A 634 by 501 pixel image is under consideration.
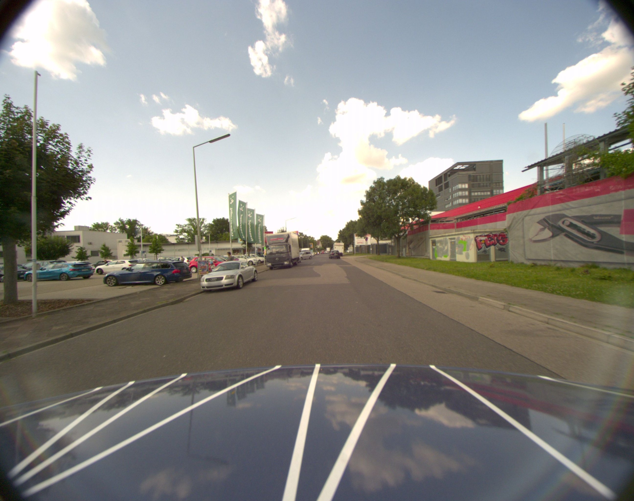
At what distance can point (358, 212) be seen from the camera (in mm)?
30001

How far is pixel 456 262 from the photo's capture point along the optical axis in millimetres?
21034

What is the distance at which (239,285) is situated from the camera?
10475mm

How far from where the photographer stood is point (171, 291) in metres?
11.0

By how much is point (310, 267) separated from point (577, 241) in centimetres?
1775

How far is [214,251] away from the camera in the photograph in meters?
56.4

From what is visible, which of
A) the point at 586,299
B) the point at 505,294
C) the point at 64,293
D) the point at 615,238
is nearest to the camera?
the point at 586,299

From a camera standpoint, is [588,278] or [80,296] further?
[80,296]

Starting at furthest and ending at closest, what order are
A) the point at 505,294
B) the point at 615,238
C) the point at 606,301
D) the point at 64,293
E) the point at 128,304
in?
the point at 64,293 > the point at 615,238 > the point at 128,304 > the point at 505,294 > the point at 606,301

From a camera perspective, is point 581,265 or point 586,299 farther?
point 581,265

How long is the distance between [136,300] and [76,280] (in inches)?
662

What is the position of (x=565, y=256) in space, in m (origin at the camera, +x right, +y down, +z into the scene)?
(12.56, 0.15, 11.33)

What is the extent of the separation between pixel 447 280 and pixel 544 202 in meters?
7.09

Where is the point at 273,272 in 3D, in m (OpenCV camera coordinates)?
(-4.03, 1.72, 20.04)

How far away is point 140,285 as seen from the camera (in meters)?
12.5

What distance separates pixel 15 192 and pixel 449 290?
52.9ft

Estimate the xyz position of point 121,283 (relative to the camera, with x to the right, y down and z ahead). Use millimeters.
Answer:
(-11006, 1709, 12477)

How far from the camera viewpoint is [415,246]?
3015 cm

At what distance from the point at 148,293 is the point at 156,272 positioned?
239cm

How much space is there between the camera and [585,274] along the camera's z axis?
8.87 metres

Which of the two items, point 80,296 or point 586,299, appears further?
point 80,296

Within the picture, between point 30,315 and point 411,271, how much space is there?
18.8 meters

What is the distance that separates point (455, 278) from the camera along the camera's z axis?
39.4ft
